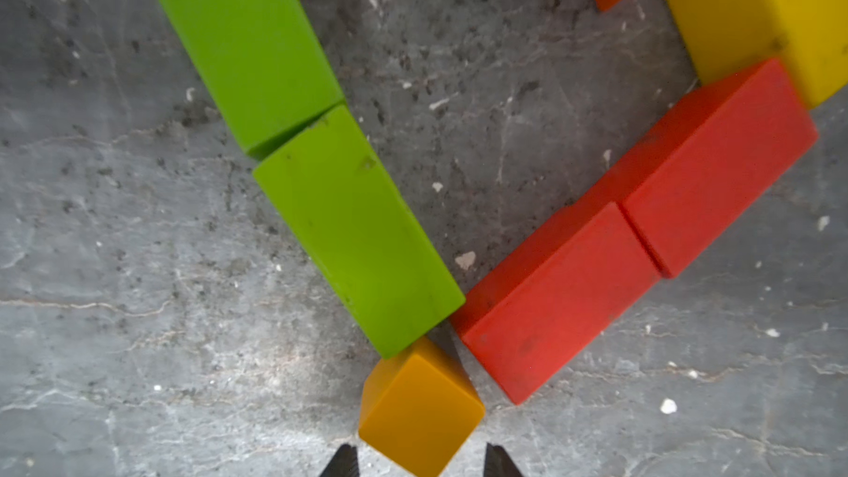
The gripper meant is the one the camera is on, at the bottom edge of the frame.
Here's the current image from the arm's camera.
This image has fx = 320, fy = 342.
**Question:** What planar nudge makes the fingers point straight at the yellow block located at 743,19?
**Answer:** Right 0.096 m, then up 0.111 m.

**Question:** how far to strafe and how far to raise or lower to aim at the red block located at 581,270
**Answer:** Right 0.045 m, then up 0.048 m.

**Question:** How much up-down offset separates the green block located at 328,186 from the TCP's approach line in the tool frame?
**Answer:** Up 0.071 m.

